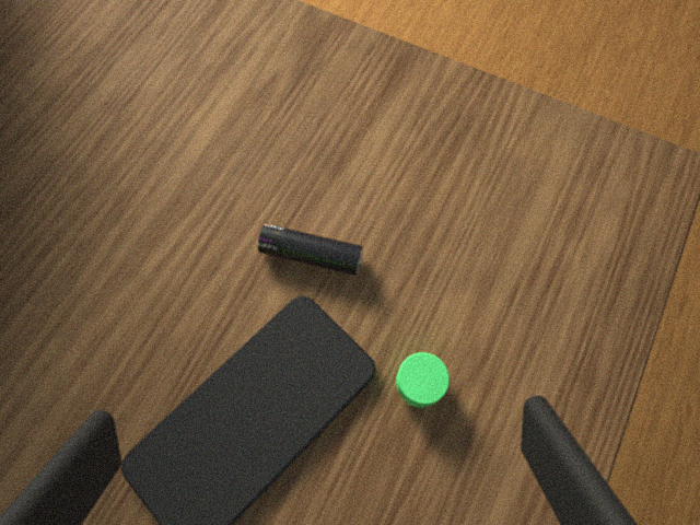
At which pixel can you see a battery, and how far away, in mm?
[311,248], 330 mm

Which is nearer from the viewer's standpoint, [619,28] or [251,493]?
[251,493]

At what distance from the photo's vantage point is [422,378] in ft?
0.969

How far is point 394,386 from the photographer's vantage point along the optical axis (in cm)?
31.6

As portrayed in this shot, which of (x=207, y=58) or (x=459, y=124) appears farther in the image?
(x=207, y=58)

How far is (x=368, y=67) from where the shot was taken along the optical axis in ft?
1.344

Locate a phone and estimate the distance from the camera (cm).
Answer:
(248, 419), 30.3 cm

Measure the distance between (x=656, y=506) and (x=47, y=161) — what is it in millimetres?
1178

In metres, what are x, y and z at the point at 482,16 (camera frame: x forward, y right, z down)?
(1.450, 0.391, -0.723)

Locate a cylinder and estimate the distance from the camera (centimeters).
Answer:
(422, 380), 29.5 centimeters

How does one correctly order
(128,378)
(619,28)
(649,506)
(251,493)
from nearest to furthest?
(251,493), (128,378), (649,506), (619,28)

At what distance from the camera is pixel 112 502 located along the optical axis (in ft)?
0.972

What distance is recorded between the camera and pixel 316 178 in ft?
1.223

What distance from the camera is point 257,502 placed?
294 millimetres

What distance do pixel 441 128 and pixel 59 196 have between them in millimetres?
297

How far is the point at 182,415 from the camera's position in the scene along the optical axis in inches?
12.02

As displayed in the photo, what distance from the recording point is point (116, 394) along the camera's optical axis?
319mm

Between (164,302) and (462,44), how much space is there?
1.336 metres

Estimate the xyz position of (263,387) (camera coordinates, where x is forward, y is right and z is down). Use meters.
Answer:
(0.310, -0.055, 0.079)

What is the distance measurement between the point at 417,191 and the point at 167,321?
0.655 feet
